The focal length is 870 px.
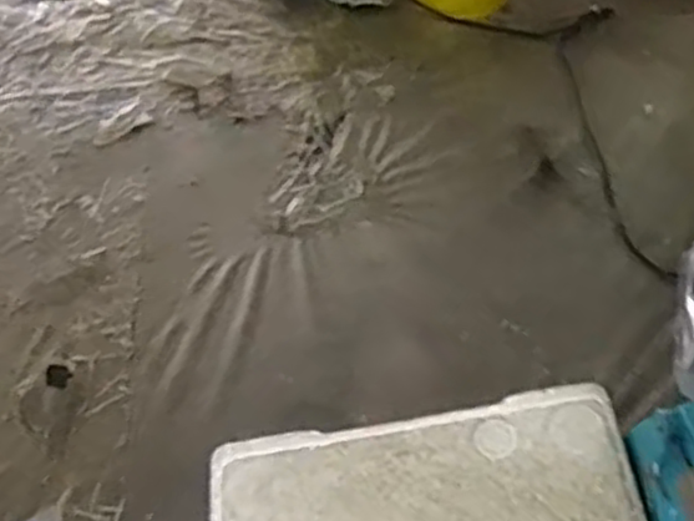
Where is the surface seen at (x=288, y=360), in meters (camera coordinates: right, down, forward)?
(-0.046, 0.083, 0.735)

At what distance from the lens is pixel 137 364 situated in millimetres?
751

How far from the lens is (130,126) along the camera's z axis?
3.041 ft

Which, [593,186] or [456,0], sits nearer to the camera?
[593,186]

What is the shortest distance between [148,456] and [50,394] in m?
0.10

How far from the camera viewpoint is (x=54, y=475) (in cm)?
69.6

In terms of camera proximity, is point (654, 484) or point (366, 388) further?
point (366, 388)

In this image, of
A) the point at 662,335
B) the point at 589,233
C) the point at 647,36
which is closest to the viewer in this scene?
the point at 662,335

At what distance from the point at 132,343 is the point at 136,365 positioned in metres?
0.02

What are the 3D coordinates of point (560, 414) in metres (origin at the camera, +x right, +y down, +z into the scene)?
(0.153, 0.110, 0.607)

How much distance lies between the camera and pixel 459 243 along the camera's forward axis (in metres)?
0.79

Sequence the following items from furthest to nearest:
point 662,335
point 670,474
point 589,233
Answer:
point 589,233 > point 662,335 > point 670,474

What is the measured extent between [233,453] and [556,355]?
0.27 m

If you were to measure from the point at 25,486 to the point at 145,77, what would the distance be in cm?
45.9

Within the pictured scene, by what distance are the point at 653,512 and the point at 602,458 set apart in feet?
0.16

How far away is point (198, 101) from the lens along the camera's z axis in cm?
93.8

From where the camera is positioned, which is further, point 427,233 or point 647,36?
point 647,36

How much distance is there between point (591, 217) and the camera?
789mm

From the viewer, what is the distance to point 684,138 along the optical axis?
0.84 metres

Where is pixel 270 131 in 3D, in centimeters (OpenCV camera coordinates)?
(-7.5, -13.2, 90.7)

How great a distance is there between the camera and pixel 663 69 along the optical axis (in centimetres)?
89.6

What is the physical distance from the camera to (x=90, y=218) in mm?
852

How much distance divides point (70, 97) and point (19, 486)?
1.428 ft
